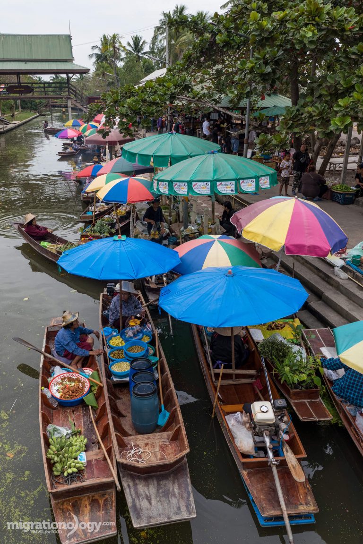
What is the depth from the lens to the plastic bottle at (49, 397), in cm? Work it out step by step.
Edge pixels: (42, 386), (56, 407)
True size across the line of sight ≈ 39.2 cm
Size in the image = √((56 - 42)² + (407 - 386)²) = 25 px
Focal length ≈ 380 px
Distance from the camera = focal length × true size / size in the image = 380 × 39.2 / 25 = 595.8 cm
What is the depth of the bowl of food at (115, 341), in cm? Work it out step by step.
Edge pixels: (107, 342), (124, 342)
True size across the line of sight ≈ 31.3 cm
Size in the image = 124 - 107 = 17 px
Distance from the camera = focal length × true size / size in the image = 380 × 31.3 / 17 = 699.6 cm
